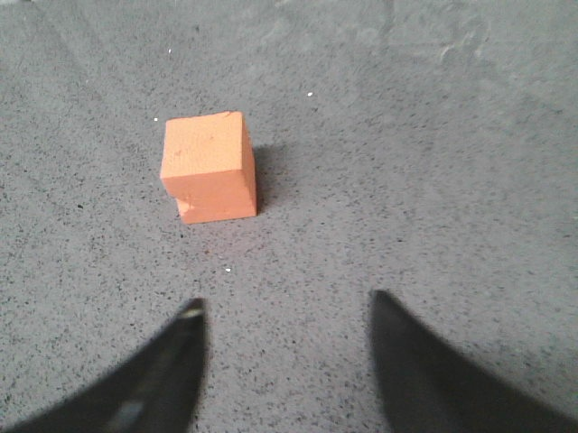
How far should the end effector advance along its axis to be level with the orange cube?
about 206 mm
If I wanted my jaws lined up with the orange cube, how far would I slide sideways?
59 mm left
